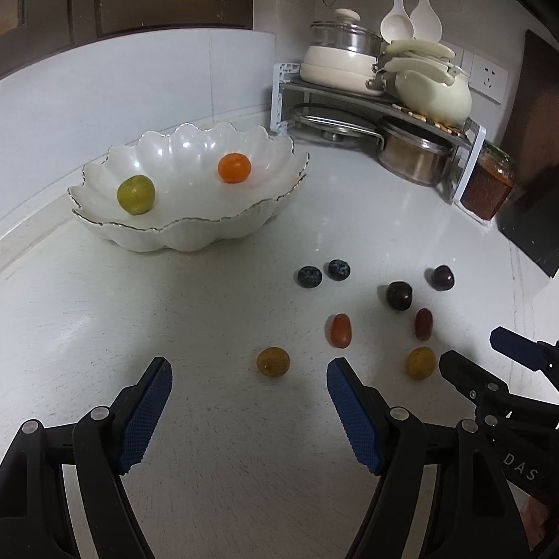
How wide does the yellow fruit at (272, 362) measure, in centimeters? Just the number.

2.4

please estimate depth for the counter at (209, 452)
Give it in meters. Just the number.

0.154

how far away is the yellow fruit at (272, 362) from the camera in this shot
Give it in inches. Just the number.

7.0

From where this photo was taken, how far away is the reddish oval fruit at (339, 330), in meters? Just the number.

0.199

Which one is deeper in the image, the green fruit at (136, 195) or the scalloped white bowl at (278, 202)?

green fruit

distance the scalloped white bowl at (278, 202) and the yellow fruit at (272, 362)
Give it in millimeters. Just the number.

140

